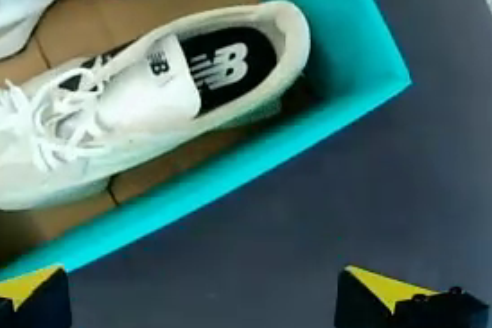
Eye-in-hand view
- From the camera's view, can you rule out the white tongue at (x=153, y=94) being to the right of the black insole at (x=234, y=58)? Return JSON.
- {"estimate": "yes"}
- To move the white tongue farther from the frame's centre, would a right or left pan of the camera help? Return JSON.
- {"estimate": "right"}
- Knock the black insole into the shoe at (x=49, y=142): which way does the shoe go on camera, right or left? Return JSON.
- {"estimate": "left"}
